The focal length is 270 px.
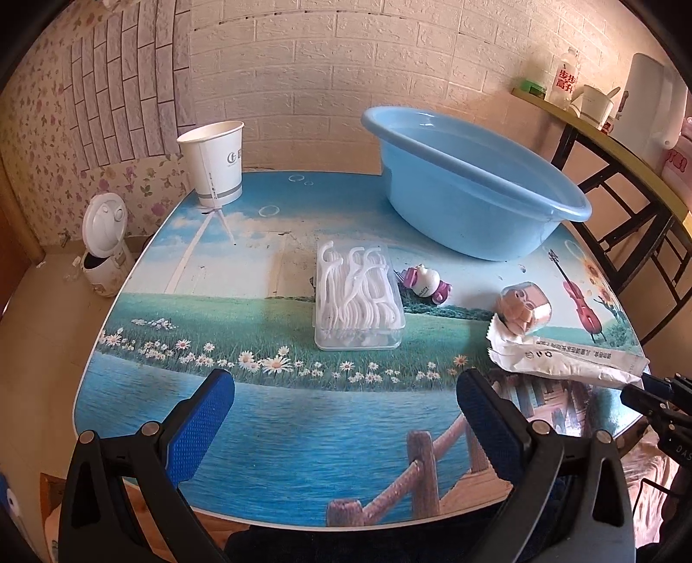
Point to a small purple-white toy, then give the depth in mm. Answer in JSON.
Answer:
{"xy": [426, 284], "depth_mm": 181}

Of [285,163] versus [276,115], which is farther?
[285,163]

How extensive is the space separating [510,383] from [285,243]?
0.211 meters

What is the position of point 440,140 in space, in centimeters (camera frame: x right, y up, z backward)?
(13.3, 21.3, -30.8)

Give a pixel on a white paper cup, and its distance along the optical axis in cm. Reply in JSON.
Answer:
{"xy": [216, 163], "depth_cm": 22.1}

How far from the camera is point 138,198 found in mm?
762

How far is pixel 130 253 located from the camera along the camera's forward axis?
32.84 inches

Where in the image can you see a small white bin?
[103, 247]

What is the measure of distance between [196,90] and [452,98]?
2.331 feet

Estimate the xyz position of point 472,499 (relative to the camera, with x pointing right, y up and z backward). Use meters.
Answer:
(0.071, -0.115, -0.103)

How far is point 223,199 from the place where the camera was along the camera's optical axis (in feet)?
0.845

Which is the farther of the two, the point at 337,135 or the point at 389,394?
the point at 337,135

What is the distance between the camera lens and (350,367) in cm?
15.6

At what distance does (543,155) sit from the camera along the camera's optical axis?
0.597 m

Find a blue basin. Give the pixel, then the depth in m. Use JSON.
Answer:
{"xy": [472, 191], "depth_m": 0.162}

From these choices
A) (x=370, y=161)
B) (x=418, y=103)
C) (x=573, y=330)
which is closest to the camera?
(x=573, y=330)

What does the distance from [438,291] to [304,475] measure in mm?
148

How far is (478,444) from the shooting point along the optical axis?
12.5cm

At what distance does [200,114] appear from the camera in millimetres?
558

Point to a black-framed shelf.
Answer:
(627, 173)

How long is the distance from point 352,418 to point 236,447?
0.219 feet

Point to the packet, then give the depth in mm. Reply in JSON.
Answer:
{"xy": [567, 360], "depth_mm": 143}

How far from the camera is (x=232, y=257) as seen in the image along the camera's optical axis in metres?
0.210
